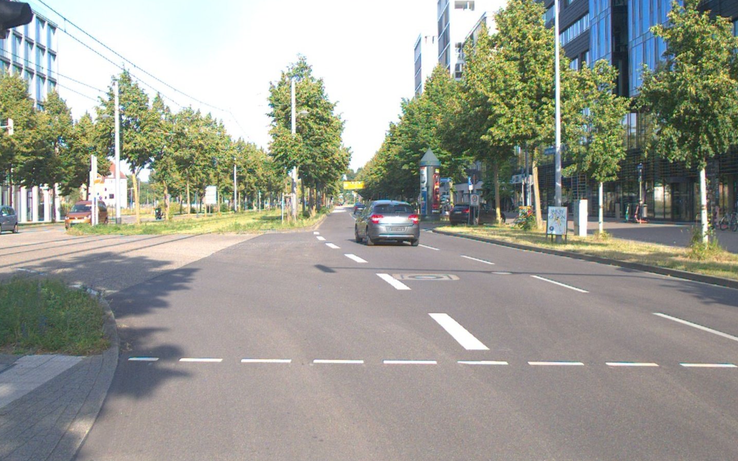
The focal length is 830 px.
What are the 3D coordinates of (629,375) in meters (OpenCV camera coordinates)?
(2.33, 1.23, 7.61)

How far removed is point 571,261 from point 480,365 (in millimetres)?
14336

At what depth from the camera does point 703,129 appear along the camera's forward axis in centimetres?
2038

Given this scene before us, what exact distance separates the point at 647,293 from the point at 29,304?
9932mm

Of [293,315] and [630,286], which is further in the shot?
[630,286]

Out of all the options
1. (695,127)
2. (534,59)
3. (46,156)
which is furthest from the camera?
(46,156)

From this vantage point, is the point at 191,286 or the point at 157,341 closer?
the point at 157,341

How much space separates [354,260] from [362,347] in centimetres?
1238

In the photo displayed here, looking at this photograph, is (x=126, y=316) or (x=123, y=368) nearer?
(x=123, y=368)

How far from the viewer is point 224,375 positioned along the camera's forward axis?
295 inches

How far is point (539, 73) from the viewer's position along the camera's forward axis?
1463 inches

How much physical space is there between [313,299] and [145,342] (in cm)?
424

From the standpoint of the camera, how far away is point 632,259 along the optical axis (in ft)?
66.0

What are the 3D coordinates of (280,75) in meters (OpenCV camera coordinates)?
(-6.12, -10.26, 57.38)

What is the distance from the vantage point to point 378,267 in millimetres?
19137

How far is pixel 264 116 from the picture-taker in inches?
2316

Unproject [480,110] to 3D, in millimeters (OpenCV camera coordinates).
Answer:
(4921, -5098, 37030)

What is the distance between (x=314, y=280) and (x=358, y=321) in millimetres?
5396

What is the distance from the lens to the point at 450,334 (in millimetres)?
9483

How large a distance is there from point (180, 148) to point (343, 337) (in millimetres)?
69867

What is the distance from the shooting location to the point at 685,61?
20343 mm

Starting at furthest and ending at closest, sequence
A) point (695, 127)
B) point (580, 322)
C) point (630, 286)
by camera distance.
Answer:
point (695, 127), point (630, 286), point (580, 322)

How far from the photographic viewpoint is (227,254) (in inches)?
903
